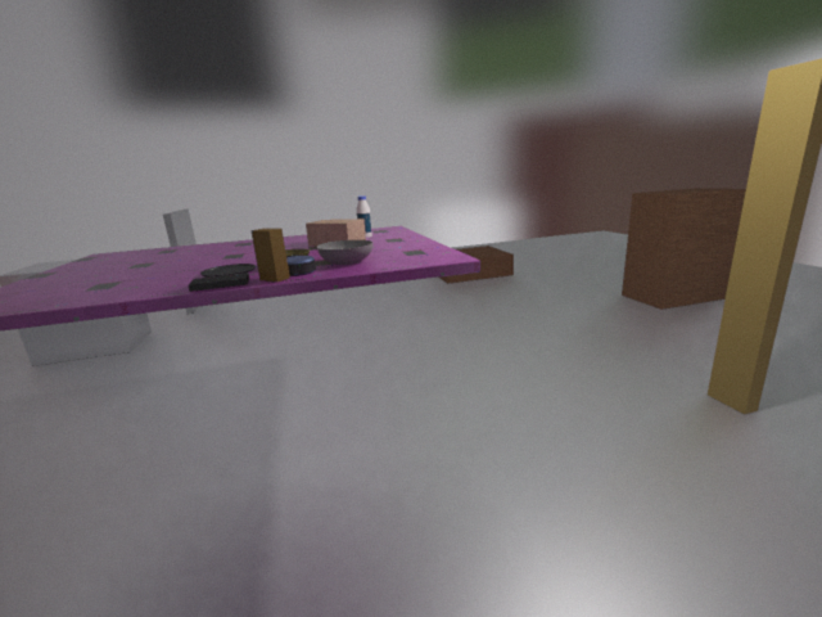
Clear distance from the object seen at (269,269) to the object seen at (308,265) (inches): 0.4
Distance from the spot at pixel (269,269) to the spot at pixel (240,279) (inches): 2.5
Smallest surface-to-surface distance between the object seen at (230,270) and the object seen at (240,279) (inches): 1.2
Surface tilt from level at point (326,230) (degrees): 89
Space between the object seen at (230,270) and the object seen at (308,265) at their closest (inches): 3.3
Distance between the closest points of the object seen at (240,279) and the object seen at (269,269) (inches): 1.0
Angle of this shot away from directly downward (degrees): 72
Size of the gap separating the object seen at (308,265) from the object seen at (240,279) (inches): 2.8
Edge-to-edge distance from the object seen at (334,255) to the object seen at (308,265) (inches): 1.1
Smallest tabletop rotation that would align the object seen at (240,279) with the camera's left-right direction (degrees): 17
